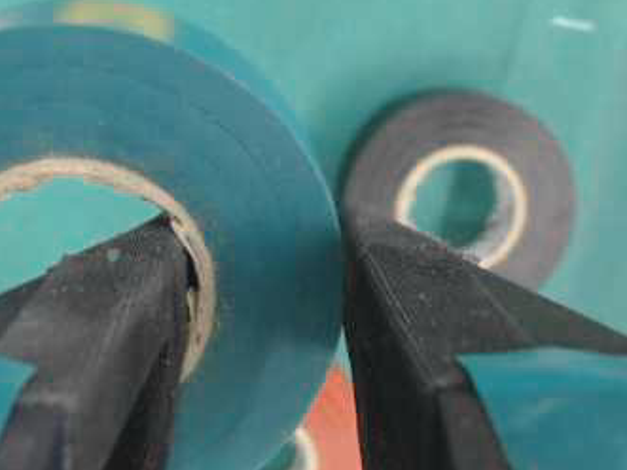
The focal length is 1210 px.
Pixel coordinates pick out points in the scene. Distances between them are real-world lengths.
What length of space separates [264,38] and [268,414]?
0.661 ft

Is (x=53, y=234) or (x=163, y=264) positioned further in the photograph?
(x=53, y=234)

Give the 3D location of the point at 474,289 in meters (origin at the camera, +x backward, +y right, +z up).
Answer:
(-0.124, 0.016, -0.005)

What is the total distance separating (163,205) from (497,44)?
0.228m

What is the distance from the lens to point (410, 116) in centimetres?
33.7

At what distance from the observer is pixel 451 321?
11.3cm

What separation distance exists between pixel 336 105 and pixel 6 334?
10.06 inches

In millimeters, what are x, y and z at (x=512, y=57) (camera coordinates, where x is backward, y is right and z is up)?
(-356, 58, 52)

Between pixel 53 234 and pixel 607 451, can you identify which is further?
pixel 53 234

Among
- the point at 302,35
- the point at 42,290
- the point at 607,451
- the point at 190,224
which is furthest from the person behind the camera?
the point at 302,35

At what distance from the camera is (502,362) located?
0.312ft

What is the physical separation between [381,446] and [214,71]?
0.046 meters

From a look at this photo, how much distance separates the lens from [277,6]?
0.342 meters

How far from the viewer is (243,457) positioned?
0.160m

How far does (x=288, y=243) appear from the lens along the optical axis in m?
0.149

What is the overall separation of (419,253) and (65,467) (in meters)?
0.064

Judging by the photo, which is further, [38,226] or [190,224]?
[38,226]

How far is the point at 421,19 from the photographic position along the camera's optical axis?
349mm

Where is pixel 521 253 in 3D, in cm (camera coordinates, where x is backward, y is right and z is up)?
(-35.1, 6.0, -0.5)

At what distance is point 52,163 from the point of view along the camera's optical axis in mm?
140

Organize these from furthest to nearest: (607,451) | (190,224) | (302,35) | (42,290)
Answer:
(302,35), (190,224), (42,290), (607,451)

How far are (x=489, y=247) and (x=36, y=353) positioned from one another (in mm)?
267

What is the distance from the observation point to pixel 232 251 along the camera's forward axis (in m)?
0.148
